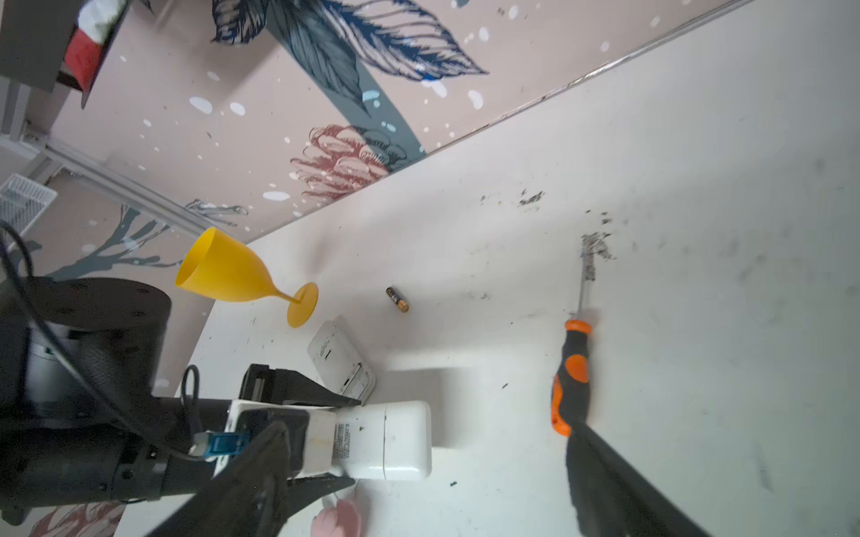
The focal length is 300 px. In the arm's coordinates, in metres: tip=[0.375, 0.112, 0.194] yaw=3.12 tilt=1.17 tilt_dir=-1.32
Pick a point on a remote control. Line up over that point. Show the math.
Remote control: pixel (342, 362)
Going straight down, the gripper lands at: (559, 467)
Offset right in the picture: about -0.226 m
Offset up in the picture: about 0.110 m
Picture right, in the arm's axes = (cos(yaw), sin(yaw)) = (cos(3.12), sin(3.12)) = (-1.000, 0.022)
Picture up, in the arm's axes = (-sin(yaw), cos(yaw)) = (-0.022, -1.000)
Move = offset right * picture right + offset up * picture up = -0.226 * (-1.000, 0.022) + 0.110 * (-0.022, -1.000) = (0.224, -0.115) m
Goal = tip + move = (0.375, 0.112) + (0.224, -0.115) = (0.599, -0.003) m
Distance to move = sqrt(0.224^2 + (-0.115)^2) = 0.252 m
Lined up before the move (within 0.02 m)? 0.252 >= 0.02, so no
